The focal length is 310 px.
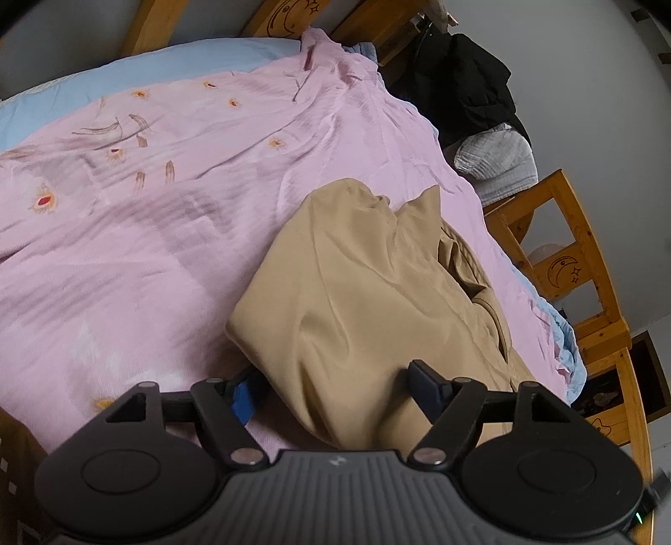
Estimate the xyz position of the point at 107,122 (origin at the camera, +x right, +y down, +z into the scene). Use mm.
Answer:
(-149, -104, 140)

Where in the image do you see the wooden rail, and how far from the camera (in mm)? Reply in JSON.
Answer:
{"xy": [587, 268], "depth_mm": 649}

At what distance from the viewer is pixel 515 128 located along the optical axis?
0.850 m

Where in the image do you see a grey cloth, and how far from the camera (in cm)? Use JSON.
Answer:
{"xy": [499, 163], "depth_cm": 93.4}

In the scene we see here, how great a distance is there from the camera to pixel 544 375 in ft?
1.814

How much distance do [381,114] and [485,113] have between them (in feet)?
1.904

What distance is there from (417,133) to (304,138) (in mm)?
322

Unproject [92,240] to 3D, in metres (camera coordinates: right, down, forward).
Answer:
(-0.115, -0.020, 0.112)

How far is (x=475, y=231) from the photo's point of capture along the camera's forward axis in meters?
0.519

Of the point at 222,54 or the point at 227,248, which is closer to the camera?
the point at 227,248

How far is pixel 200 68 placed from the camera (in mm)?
229

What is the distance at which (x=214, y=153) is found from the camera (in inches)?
7.60

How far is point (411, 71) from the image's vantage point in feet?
2.579

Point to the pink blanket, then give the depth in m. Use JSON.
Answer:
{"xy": [147, 218], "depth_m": 0.136}

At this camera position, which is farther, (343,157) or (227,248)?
(343,157)

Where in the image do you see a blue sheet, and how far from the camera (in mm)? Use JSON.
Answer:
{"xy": [125, 80], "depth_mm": 168}

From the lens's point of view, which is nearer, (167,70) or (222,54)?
(167,70)

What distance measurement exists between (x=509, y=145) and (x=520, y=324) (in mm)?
697

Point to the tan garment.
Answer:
(378,302)

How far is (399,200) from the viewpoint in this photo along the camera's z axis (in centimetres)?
33.8

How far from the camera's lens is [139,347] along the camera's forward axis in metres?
0.113

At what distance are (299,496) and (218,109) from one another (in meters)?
0.269
